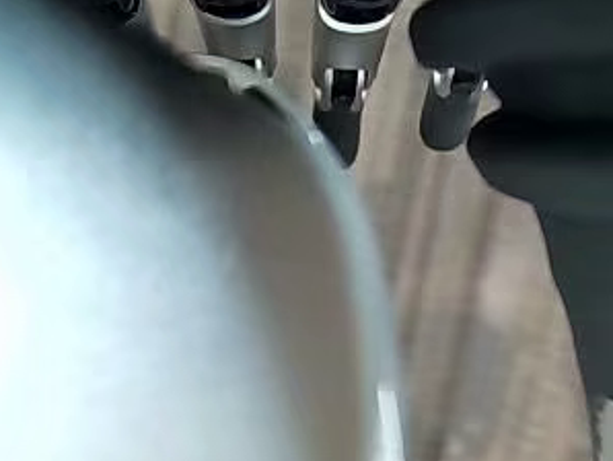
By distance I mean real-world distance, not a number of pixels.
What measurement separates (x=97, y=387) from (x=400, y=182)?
1.660ft

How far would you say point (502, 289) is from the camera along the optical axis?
53.4 centimetres

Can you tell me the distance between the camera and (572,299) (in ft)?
0.222

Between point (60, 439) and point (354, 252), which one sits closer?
point (60, 439)

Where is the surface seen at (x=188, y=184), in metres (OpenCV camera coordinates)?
(-0.011, -0.004, 0.060)

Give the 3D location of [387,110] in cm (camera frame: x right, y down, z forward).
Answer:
(6.9, -10.1, 53.9)

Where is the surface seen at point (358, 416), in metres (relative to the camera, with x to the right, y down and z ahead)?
(0.006, 0.021, 0.070)

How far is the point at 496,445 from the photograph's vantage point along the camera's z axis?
53.9 cm

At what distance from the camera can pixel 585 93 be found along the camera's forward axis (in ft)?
0.188

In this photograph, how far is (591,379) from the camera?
2.73 inches

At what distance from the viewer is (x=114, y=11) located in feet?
0.369

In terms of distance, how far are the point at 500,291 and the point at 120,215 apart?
51.7 centimetres

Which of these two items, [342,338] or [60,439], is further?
[342,338]

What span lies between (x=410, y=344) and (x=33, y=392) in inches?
20.39

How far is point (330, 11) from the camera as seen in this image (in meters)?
0.143

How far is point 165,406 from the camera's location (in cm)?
5.3

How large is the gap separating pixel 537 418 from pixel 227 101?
540mm

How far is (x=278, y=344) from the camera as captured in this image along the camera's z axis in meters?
0.061

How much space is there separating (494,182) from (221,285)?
31mm

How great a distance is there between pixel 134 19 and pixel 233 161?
77 mm
